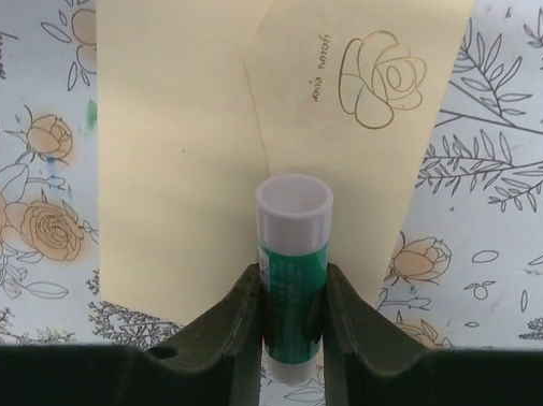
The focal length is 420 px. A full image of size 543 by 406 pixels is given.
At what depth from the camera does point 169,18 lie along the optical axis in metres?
0.134

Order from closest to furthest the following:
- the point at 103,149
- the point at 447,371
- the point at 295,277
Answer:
the point at 447,371 < the point at 295,277 < the point at 103,149

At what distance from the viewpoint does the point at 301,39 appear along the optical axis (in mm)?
126

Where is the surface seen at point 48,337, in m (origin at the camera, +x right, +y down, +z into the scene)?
(-0.103, 0.063, 0.199)

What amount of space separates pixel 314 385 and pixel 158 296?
0.074m

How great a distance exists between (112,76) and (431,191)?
11.2cm

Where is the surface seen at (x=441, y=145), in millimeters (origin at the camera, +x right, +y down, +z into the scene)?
(52, -18, 127)

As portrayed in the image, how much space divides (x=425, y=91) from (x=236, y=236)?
0.080 meters

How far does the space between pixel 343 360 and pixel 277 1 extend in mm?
100

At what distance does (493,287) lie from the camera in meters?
0.138

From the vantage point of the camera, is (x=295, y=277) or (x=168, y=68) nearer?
(x=295, y=277)

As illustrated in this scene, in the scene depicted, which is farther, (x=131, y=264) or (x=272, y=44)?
(x=131, y=264)

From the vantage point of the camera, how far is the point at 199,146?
147 millimetres

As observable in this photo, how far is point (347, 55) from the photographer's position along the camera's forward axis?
0.409 ft

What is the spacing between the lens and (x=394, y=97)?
125 millimetres

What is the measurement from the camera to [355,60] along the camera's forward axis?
0.409ft

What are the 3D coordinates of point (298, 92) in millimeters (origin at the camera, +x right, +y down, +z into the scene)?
(8, -34, 132)

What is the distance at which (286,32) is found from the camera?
127 mm

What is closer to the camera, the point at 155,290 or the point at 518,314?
the point at 518,314

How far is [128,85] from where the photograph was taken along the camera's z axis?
14.6 centimetres

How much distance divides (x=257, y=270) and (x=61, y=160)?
8.6 centimetres

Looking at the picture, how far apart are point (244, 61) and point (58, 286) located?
0.418ft

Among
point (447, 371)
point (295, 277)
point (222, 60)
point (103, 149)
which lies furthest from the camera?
point (103, 149)
